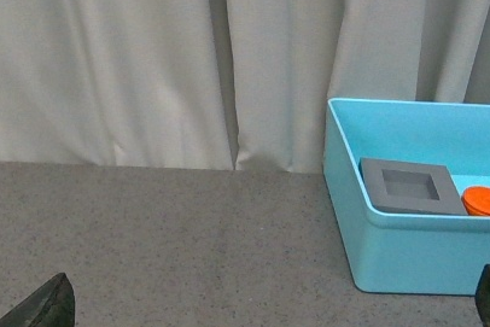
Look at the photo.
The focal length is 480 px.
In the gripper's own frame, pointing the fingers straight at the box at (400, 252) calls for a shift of 149 mm right and 193 mm down.
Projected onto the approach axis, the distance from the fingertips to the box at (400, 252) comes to 271 mm.
